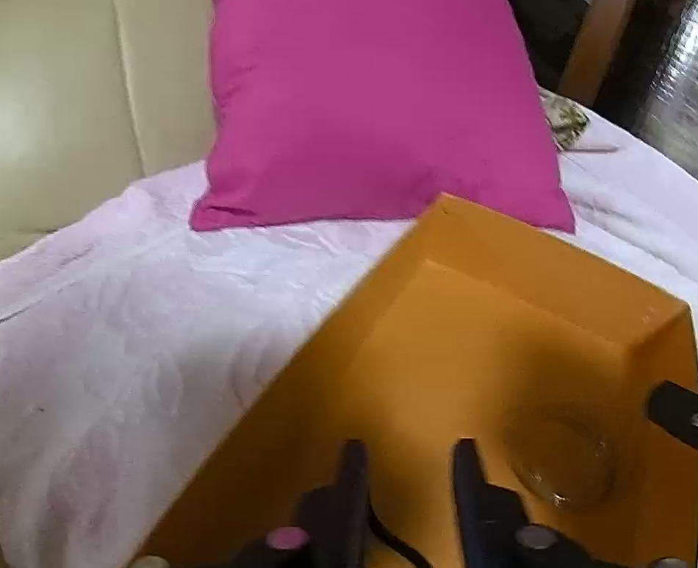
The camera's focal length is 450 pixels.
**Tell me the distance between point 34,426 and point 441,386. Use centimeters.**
25.5

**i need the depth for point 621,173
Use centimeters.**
52.6

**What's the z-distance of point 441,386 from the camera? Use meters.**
0.256

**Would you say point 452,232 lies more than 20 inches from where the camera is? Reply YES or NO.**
NO

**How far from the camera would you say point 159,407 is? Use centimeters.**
22.7

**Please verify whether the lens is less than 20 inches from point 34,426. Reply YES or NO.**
YES

